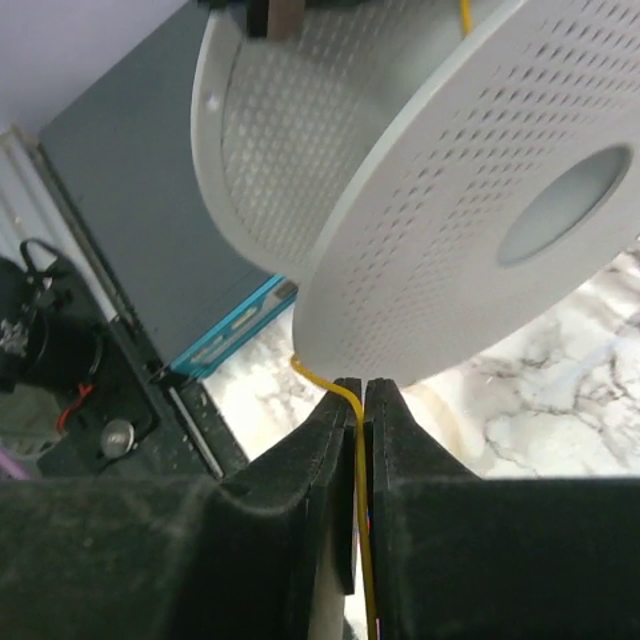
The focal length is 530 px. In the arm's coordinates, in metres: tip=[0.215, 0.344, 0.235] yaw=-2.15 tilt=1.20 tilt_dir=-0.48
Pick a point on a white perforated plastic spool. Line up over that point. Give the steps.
White perforated plastic spool: at (558, 83)
Where the gripper would land: (460, 451)
Offset right in the image ≈ 0.055 m
Offset up in the image ≈ 0.050 m
Image right, in the arm's axes = (cos(yaw), sin(yaw)) = (cos(-2.15), sin(-2.15)) = (-0.547, -0.837)
Image up, in the arm's axes = (-sin(yaw), cos(yaw)) = (0.837, -0.547)
Move = offset right × image right + offset up × image up = 0.055 × (-0.547, -0.837) + 0.050 × (0.837, -0.547) = (0.012, -0.073) m
Target = tip + move = (0.215, 0.344) + (0.012, -0.073) = (0.227, 0.271) m
Distance to move = √(0.012² + (-0.073)²) = 0.074 m
Lined up before the move (within 0.02 m)? 0.074 ≥ 0.02, so no
